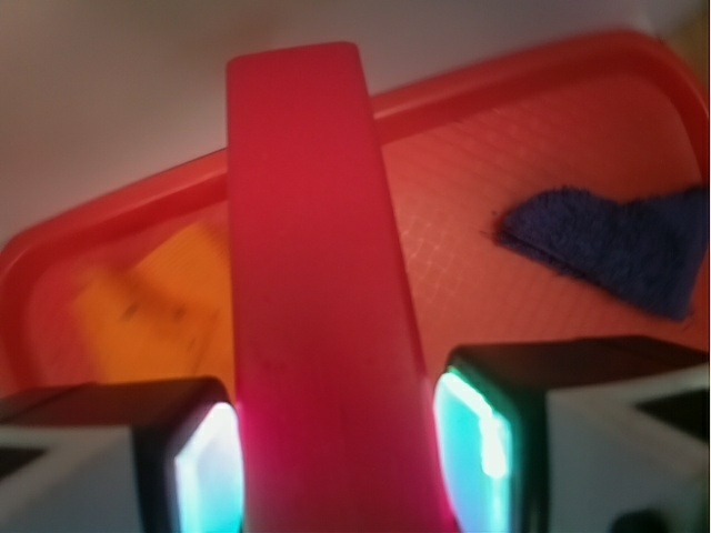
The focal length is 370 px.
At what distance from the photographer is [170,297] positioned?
16.9 cm

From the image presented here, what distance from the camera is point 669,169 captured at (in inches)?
6.78

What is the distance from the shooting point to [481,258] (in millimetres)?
174

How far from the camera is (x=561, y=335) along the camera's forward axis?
17.4 cm

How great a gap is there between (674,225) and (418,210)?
0.122 metres

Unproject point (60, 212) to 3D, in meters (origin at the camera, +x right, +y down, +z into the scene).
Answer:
(-0.138, -0.030, 0.175)

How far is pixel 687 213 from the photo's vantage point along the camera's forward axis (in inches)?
6.20

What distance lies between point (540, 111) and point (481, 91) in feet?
0.114

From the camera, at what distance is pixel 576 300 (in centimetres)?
17.4

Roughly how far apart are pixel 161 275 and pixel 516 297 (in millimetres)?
167

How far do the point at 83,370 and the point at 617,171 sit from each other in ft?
0.948

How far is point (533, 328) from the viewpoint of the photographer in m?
0.174

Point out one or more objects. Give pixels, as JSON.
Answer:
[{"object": "red block", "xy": [323, 299]}]

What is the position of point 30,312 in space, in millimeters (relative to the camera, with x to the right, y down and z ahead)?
(-163, 22, 182)

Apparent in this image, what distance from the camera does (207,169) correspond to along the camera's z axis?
0.169 meters
